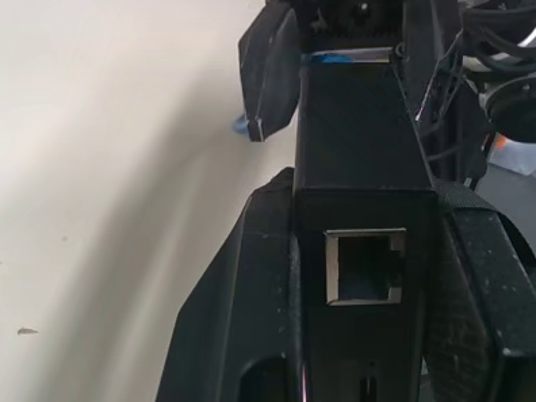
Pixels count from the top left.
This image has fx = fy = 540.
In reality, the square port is 0.011 m wide.
